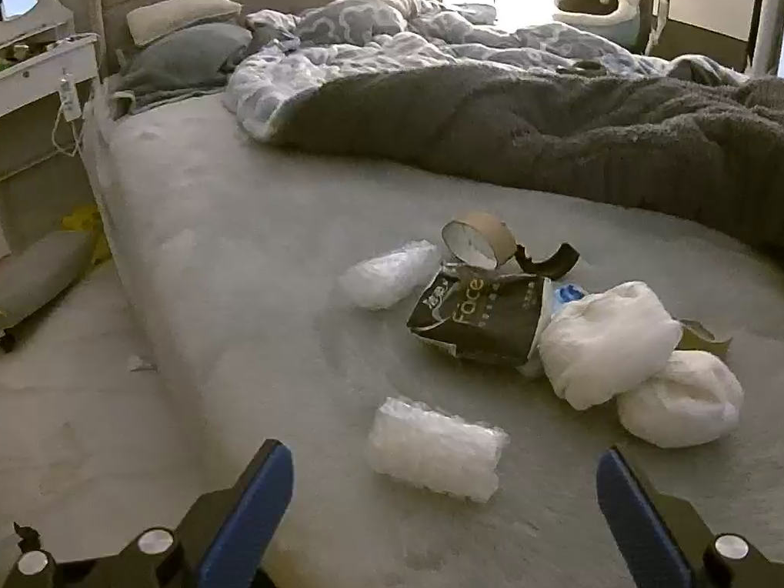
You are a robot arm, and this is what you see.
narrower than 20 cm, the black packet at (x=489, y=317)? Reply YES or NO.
YES
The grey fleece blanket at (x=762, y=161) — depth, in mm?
342 mm
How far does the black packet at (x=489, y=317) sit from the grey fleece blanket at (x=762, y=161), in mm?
315 mm
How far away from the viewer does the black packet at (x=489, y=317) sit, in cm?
26.1 cm
